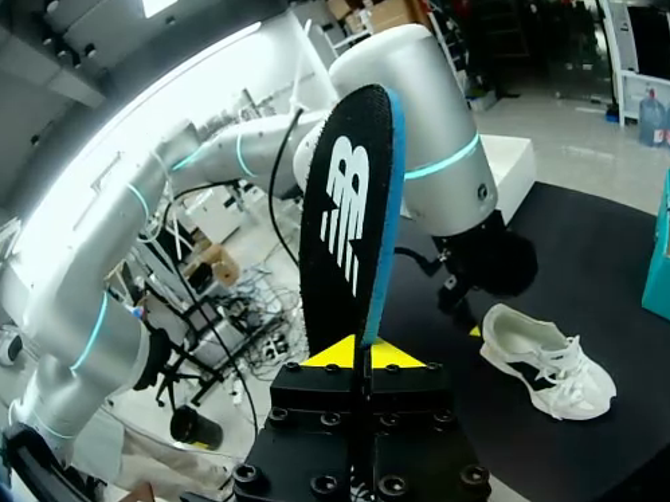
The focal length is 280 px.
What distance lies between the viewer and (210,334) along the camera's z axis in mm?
1774

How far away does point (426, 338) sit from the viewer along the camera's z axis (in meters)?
0.558

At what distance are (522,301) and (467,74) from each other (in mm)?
3514

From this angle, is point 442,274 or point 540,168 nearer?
point 442,274

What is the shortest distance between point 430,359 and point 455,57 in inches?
141.15

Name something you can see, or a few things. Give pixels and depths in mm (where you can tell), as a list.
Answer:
- insole (349, 223)
- shoe (544, 361): 317 mm

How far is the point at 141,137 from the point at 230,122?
3480 millimetres

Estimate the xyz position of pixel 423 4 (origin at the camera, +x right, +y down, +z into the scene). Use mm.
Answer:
(933, -2829, 2225)

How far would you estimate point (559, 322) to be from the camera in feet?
1.334

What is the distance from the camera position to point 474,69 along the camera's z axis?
2748 mm

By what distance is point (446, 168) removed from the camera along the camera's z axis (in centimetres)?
21.1

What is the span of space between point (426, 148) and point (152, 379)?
91.77 inches

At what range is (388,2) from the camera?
7.844ft

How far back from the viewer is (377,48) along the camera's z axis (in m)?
0.173

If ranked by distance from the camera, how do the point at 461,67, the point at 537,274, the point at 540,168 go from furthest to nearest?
the point at 461,67
the point at 540,168
the point at 537,274

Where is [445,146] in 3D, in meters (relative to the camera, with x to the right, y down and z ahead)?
(0.086, -0.083, 0.203)

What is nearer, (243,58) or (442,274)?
(442,274)

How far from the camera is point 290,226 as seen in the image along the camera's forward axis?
3050 mm
